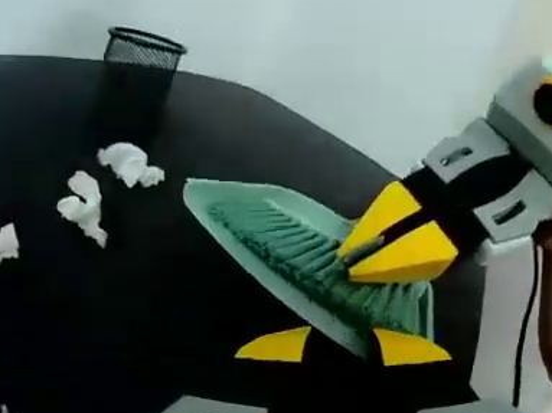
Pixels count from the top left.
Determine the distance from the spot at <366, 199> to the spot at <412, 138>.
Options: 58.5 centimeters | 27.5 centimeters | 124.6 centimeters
27.5 centimeters
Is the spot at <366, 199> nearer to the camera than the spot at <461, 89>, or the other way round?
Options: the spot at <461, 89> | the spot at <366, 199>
the spot at <366, 199>
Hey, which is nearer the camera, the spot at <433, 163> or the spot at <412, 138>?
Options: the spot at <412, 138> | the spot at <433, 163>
the spot at <433, 163>
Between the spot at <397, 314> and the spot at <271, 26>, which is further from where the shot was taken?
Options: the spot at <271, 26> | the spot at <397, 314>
the spot at <271, 26>
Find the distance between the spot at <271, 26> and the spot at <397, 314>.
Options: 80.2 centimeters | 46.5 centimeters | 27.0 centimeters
80.2 centimeters
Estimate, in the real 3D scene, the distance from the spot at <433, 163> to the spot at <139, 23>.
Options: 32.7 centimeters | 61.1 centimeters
61.1 centimeters
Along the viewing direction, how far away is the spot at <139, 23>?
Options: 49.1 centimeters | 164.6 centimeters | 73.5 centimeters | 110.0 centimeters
49.1 centimeters
